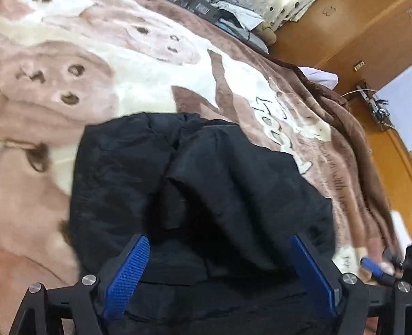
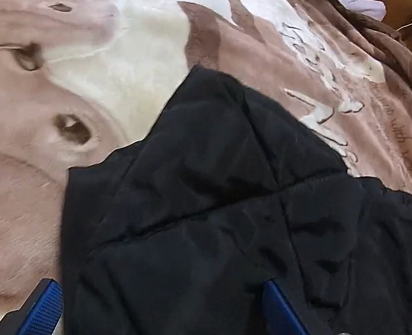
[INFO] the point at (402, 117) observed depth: 67.9 cm
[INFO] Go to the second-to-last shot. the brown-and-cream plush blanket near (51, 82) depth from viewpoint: 25.1 cm
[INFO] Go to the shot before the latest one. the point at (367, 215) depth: 61.7 cm
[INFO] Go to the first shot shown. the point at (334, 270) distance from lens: 7.5 cm
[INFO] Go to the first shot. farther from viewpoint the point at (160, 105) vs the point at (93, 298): the point at (160, 105)
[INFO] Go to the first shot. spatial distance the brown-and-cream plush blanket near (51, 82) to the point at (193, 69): 36.8 cm
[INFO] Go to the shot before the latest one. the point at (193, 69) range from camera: 52.5 cm
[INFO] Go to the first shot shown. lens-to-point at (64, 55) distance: 29.2 cm
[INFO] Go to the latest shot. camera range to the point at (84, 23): 31.5 cm
